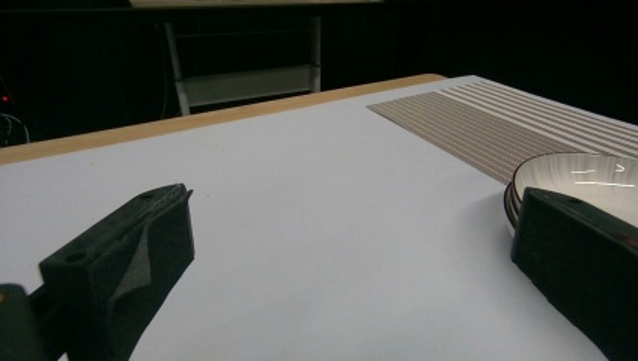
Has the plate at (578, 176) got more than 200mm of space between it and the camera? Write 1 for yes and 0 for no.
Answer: 1
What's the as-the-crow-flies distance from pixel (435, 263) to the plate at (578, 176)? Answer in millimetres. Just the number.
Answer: 174
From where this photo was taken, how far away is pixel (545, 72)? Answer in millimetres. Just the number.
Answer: 776
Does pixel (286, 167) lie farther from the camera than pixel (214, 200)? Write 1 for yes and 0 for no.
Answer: 1
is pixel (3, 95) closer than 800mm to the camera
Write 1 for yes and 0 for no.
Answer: 0
